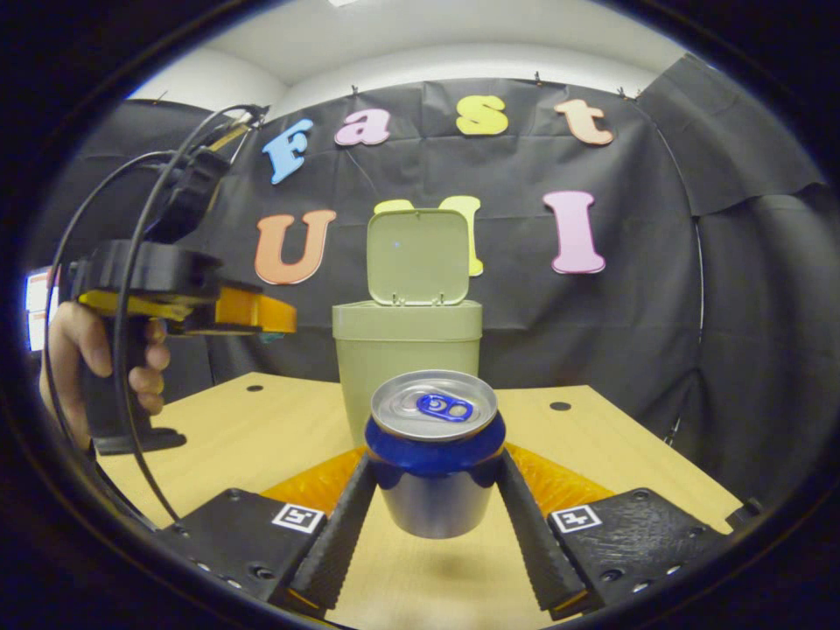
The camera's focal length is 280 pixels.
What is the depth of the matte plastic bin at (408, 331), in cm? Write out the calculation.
Actual span ≈ 19.7 cm
Edges: (333, 334), (481, 311)
Apparent span = sqrt((481 - 333)^2 + (334 - 311)^2) = 150 px
Depth = focal length * actual span / apparent span = 280 * 19.7 / 150 = 36.8 cm
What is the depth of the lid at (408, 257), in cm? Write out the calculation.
Actual span ≈ 19.2 cm
Edges: (367, 257), (467, 257)
Apparent span = 467 - 367 = 100 px
Depth = focal length * actual span / apparent span = 280 * 19.2 / 100 = 53.8 cm
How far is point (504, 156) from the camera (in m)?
0.78
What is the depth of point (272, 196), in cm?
84.2
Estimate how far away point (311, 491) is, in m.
0.08
